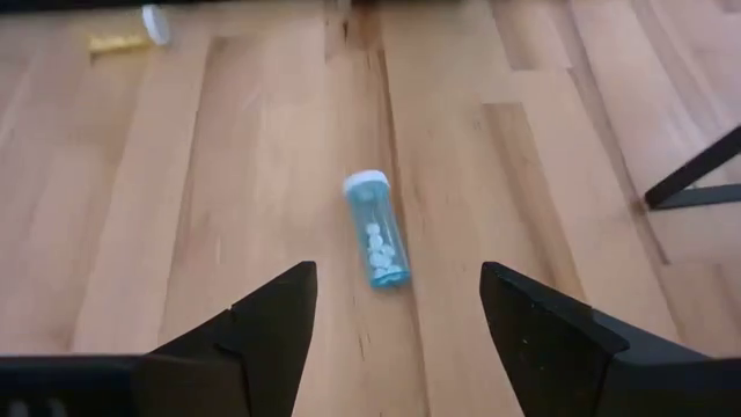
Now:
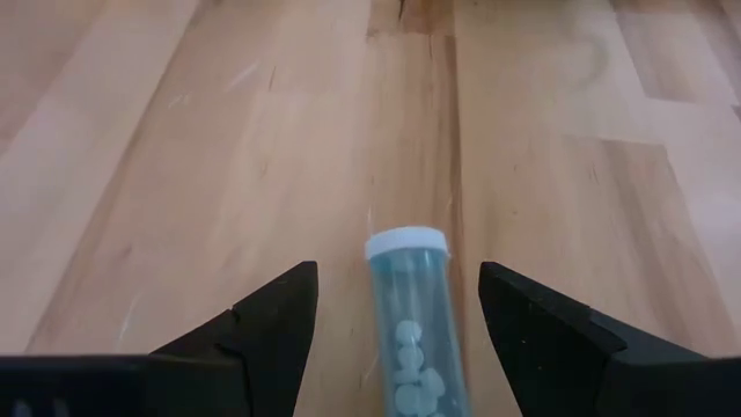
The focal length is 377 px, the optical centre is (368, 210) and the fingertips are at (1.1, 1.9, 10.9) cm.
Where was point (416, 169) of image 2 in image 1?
[368, 142]
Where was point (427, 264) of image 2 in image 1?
[378, 192]
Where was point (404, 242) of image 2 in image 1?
[363, 179]
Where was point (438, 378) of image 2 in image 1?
[391, 249]
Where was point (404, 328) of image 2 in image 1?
[370, 227]
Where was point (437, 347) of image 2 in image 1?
[389, 234]
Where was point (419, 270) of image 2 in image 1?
[375, 197]
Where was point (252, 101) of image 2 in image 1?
[260, 117]
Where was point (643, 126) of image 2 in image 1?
[508, 91]
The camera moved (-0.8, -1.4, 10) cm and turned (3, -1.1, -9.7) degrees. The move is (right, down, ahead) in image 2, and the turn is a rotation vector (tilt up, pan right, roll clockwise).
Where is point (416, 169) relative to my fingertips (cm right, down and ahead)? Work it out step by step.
Match in image 1: (368, 142)
Lens distortion: small
With the camera's turn undone = (368, 142) rotated by (-3, 1.1, 9.7) degrees = (385, 164)
Parallax in x = 385 − 416 = -31 px
Pixels from centre = 385 − 368 = 17 px
Depth = (focal length × move right − pixels from centre × move ahead) / parallax = (377 × (-0.8) − 17 × 10) / (-31) = (-301.6 − 170) / (-31) = -471.6 / (-31) = 15.2 cm
Right of the camera = (x − centre x) × depth / focal length = (416 − 368) × 15.2 / 377 = 1.9 cm
Down from the camera = (y − centre y) × depth / focal length = (169 − 210) × 15.2 / 377 = -1.7 cm
From the fingertips = (right, down, depth) − fingertips = (1.9, -1.7, 15.2) − (1.1, 1.9, 10.9) = (0.8, -3.6, 4.3) cm
Between the fingers? no
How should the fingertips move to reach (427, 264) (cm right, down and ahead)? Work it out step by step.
Match in image 1: (378, 192)
Lens distortion: small
With the camera's turn undone = (378, 192) rotated by (-3, 1.1, 9.7) degrees = (386, 214)
Parallax in y = 214 − 264 = -50 px
Pixels from centre = 214 − 210 = 4 px
Depth = (focal length × move down − pixels from centre × move ahead) / parallax = (377 × (-1.4) − 4 × 10) / (-50) = (-527.8 − 40) / (-50) = -567.8 / (-50) = 11.4 cm
Right of the camera = (x − centre x) × depth / focal length = (427 − 368) × 11.4 / 377 = 1.8 cm
Down from the camera = (y − centre y) × depth / focal length = (264 − 210) × 11.4 / 377 = 1.6 cm
From the fingertips = (right, down, depth) − fingertips = (1.8, 1.6, 11.4) − (1.1, 1.9, 10.9) = (0.7, -0.3, 0.5) cm
Between the fingers? maybe
